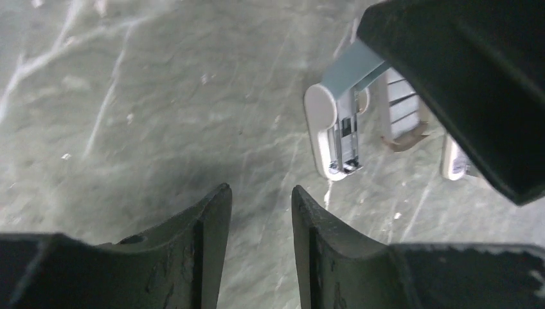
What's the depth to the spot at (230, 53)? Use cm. 13.8 cm
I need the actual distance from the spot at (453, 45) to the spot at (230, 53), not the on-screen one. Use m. 0.095 m
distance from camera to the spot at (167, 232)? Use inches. 3.2 in
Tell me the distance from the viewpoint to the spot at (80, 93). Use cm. 11.2 cm
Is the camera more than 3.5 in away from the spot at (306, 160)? yes
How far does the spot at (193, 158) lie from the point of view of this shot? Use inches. 5.5 in
